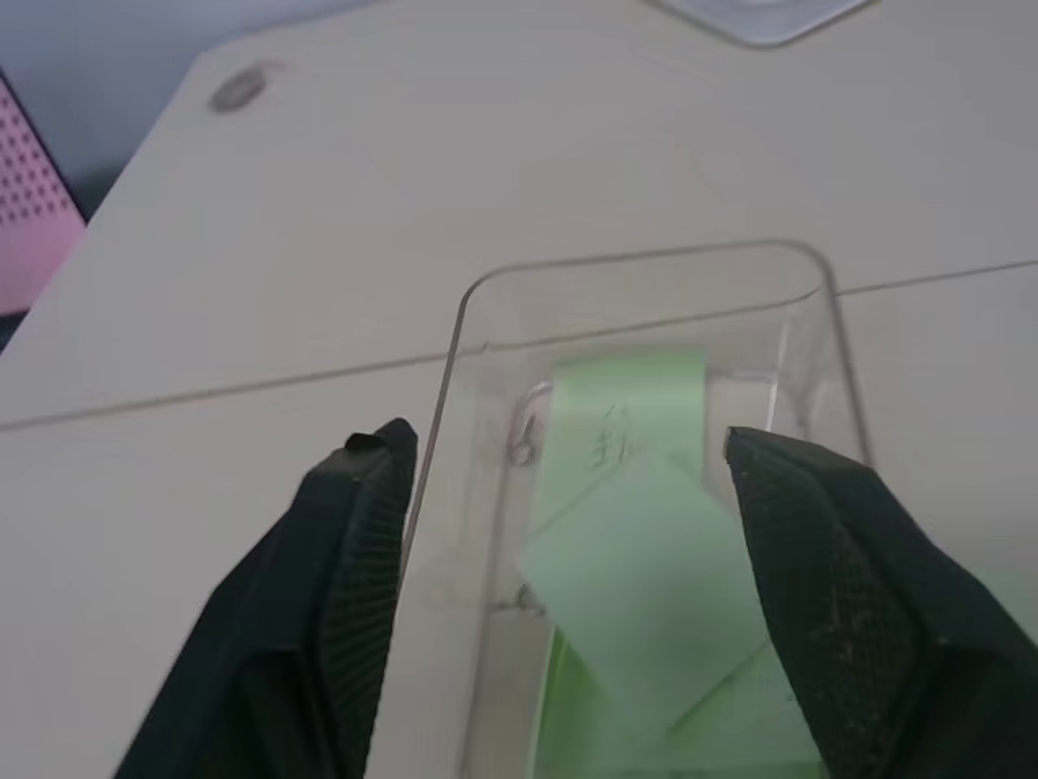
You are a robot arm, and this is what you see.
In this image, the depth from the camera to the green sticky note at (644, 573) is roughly seventeen centimetres.
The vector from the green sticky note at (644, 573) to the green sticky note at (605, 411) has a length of six centimetres.
